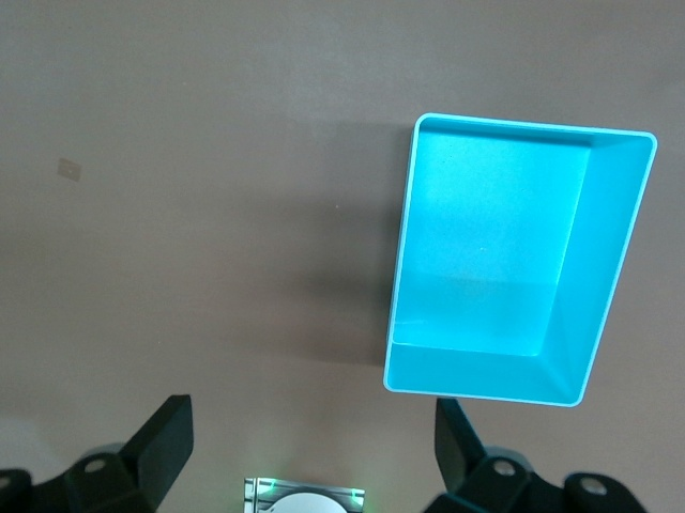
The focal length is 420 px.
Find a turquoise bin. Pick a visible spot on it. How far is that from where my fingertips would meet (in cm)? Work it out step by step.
Where the fingertips would meet: pixel (317, 408), depth: about 16.4 cm
Turquoise bin: pixel (513, 263), depth: about 55.1 cm
Ahead = object depth - fingertip depth = 55.1 - 16.4 = 38.7 cm
Right of the fingertips: about 23.5 cm
Down from the fingertips: about -5.3 cm
Straight-line distance = sqrt(ahead^2 + right^2 + down^2) = sqrt(38.7^2 + 23.5^2 + (-5.3)^2) = 45.6 cm
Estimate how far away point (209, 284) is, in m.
0.578
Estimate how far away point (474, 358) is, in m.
0.574
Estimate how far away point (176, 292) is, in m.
0.583
